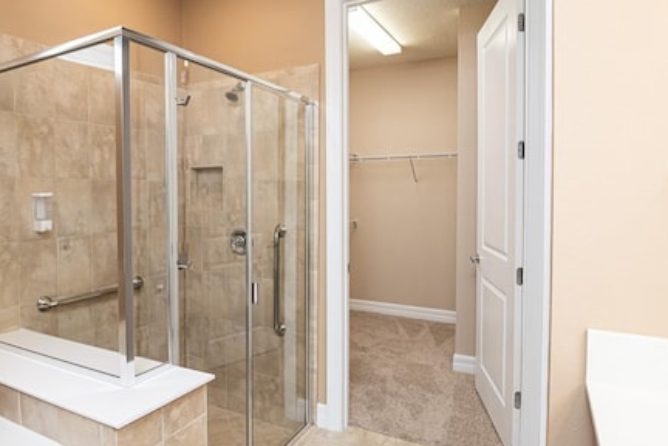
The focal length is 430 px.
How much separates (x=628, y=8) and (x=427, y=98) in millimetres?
3494

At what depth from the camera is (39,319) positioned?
74.7 inches

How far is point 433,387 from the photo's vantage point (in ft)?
10.3

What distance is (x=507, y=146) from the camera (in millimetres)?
2307

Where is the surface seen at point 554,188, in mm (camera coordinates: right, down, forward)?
(597, -100, 1305)

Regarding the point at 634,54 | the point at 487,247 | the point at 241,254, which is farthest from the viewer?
the point at 487,247

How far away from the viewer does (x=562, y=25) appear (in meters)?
1.26

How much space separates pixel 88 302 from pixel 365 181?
338 cm

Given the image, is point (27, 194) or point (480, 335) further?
point (480, 335)

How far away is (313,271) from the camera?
248 centimetres

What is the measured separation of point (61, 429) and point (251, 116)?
1.53m

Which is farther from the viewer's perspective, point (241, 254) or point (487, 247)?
point (487, 247)

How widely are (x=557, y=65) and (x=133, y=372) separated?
5.21 feet

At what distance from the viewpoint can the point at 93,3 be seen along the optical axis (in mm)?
2158

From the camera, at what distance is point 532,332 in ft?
6.94

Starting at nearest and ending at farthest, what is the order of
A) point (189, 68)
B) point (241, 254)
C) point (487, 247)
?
point (189, 68)
point (241, 254)
point (487, 247)

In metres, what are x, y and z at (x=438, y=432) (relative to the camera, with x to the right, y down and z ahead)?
(0.55, 1.15, 2.56)

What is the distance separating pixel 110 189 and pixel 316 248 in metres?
1.13

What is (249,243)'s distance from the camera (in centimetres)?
219

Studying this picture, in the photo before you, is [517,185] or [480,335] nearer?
[517,185]

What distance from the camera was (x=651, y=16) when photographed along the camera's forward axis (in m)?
1.20

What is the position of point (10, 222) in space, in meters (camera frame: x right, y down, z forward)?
(-1.48, 0.00, 1.79)

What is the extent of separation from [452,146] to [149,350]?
3705mm
